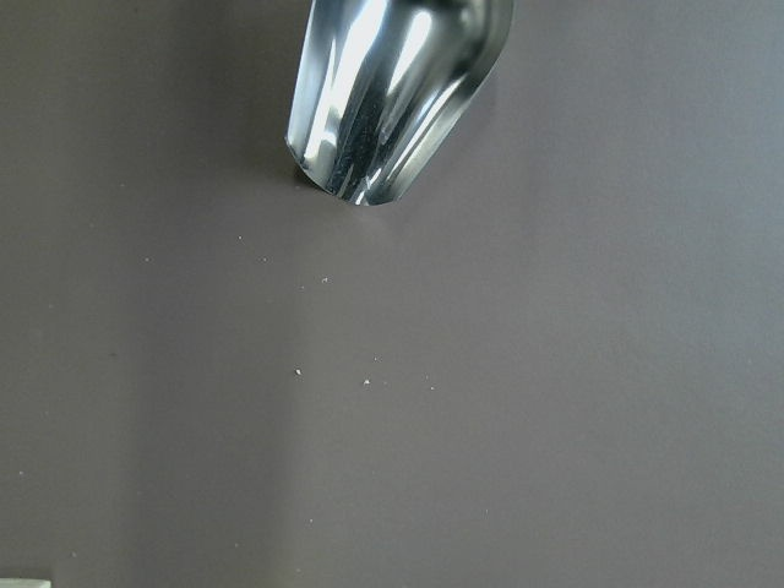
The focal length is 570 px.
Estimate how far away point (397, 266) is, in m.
0.325
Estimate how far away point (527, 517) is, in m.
0.333
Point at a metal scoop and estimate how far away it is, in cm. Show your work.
Location: (393, 70)
Edges: (298, 76), (466, 108)
Apparent size = sqrt((466 - 298)**2 + (108 - 76)**2) = 171 px
True size ~ 8.8 cm
Distance from the camera = focal length * true size / apparent size = 570 * 8.8 / 171 = 29.3 cm
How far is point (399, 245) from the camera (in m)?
0.324
